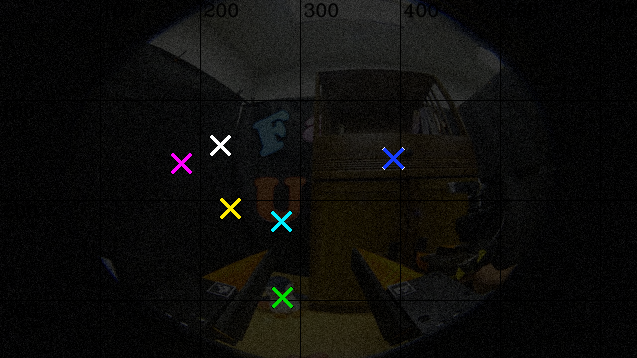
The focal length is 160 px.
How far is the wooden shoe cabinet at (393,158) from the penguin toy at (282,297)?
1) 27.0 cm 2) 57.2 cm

2

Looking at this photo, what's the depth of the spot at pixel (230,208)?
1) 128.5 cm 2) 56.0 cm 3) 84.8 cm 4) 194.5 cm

3

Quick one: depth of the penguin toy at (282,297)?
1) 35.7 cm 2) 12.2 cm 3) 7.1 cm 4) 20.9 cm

1

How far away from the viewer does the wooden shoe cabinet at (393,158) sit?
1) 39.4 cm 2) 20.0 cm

1

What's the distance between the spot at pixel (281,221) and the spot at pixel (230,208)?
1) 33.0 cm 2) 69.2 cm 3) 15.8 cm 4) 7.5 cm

1

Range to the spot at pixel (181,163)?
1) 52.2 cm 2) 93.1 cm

1

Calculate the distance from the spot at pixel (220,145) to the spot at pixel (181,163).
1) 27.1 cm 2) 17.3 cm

1

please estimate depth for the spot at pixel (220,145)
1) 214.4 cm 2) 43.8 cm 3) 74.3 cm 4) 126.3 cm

3

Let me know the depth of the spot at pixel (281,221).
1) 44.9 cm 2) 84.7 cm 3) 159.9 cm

2

